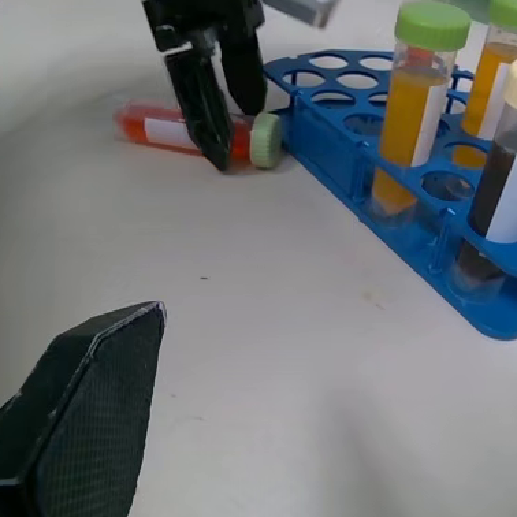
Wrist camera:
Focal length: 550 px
the green cap @ [428, 25] width estimate - 3.2cm
the green cap @ [428, 25] distance to camera - 24.7cm
